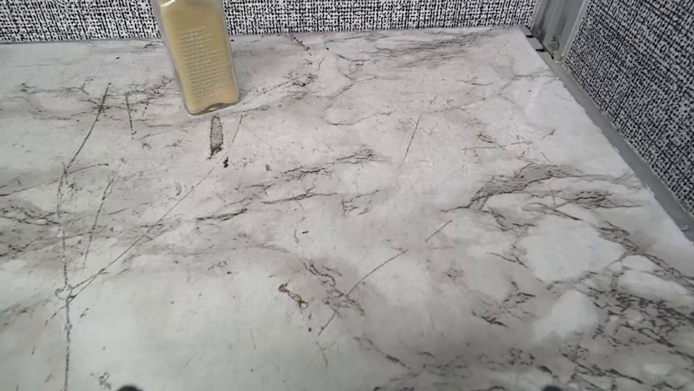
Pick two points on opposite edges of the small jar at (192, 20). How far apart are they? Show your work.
Real span ≈ 4.3 cm
Edge pixels: (161, 30), (223, 12)
Span in pixels = √((223 − 161)² + (30 − 12)²) = 65 px
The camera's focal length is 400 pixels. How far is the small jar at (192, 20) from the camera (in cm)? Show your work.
Distance from the camera = focal length × real span / span in pixels = 400 × 4.3 / 65 = 26.5 cm
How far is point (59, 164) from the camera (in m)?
0.284
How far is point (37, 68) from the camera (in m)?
0.367
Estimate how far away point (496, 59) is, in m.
0.378
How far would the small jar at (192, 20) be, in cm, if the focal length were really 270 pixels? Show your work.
Distance from the camera = focal length × real span / span in pixels = 270 × 4.3 / 65 = 17.9 cm
